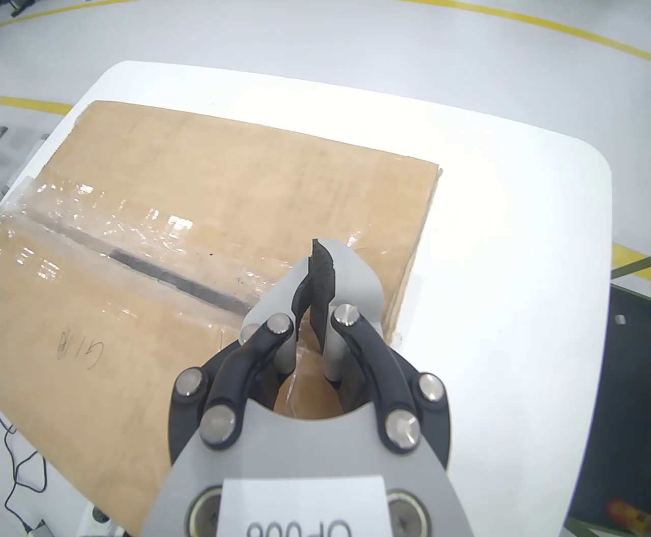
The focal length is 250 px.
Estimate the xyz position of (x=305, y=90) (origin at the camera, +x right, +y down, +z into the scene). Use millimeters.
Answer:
(-14, -293, 407)

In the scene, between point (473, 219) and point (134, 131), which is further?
point (473, 219)

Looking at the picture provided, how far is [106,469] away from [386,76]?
4.925 ft

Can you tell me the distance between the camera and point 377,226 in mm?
136

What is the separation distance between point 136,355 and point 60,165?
185 millimetres

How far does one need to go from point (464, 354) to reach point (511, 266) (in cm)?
11.8

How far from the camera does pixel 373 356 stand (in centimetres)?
7.3

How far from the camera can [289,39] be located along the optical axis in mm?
1374

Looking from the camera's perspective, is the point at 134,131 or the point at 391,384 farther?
the point at 134,131

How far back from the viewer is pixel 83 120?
0.681ft

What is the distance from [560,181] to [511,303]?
0.19 m

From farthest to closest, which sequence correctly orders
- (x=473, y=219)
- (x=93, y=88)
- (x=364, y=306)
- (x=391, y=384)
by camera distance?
(x=93, y=88)
(x=473, y=219)
(x=364, y=306)
(x=391, y=384)

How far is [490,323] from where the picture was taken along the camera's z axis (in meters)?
0.25

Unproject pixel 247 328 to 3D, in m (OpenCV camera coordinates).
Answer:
(-0.024, 0.024, 0.087)

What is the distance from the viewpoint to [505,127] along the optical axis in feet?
1.07

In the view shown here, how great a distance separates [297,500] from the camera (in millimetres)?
46

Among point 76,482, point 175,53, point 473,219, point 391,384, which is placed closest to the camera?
point 391,384

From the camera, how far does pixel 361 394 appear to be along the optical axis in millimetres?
74

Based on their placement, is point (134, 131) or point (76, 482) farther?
point (134, 131)

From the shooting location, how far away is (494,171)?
1.013 feet

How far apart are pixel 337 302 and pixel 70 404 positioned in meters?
0.17

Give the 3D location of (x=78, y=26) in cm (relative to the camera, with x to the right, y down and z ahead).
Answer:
(-220.5, -223.3, 198.8)

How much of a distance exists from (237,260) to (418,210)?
0.11 metres
